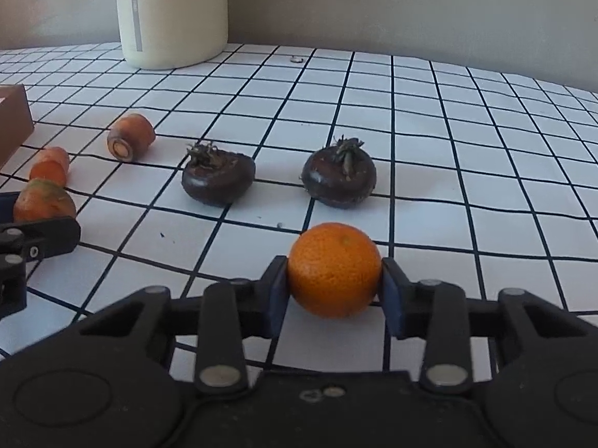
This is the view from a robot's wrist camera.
is the small orange located at 334,263 thinner than 2 centimetres across

no

Depth reading at the small orange located at 334,263?

12.5 centimetres, roughly.

